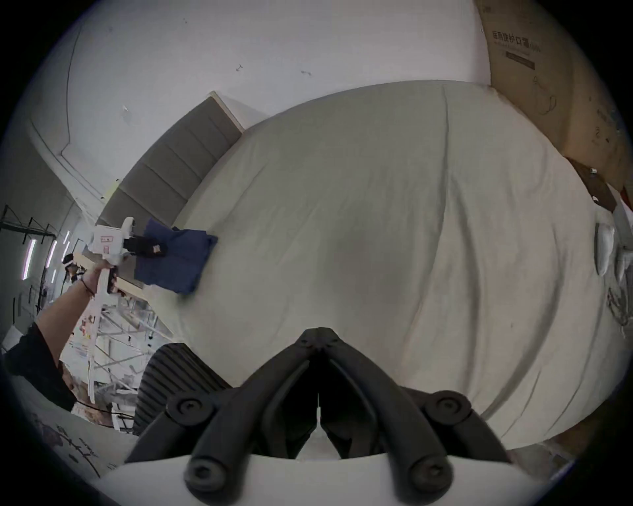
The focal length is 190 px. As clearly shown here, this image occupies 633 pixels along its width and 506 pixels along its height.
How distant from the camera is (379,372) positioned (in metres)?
0.063

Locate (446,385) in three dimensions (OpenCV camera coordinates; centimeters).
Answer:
(13.9, 14.2, 13.4)

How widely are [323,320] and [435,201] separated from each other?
0.238 m

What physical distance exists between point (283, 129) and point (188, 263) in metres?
0.636

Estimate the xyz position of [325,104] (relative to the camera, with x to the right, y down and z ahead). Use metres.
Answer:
(0.041, -0.655, 0.657)

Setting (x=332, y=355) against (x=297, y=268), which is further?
(x=297, y=268)

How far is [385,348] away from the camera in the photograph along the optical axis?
18.4cm

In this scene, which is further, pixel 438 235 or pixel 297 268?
pixel 297 268

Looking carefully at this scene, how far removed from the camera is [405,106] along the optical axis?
1.363 ft

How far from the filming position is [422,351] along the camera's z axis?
16.5 cm

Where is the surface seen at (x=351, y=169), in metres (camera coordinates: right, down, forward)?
(0.072, -0.170, 0.350)

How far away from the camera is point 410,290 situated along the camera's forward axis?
0.203 meters

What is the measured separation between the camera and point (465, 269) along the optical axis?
0.182m

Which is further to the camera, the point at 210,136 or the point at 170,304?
the point at 210,136

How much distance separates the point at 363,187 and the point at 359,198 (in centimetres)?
2.6

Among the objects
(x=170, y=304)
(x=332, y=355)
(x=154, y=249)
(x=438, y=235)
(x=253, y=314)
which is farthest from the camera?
(x=170, y=304)

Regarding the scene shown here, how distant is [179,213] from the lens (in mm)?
756

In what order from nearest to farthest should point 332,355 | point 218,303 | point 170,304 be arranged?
1. point 332,355
2. point 218,303
3. point 170,304

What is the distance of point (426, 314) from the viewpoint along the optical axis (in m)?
0.182

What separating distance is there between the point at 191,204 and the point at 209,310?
624mm

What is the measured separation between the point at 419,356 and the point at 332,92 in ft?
3.654

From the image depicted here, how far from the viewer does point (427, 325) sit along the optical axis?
176 millimetres

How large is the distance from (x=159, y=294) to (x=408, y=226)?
2.383 ft
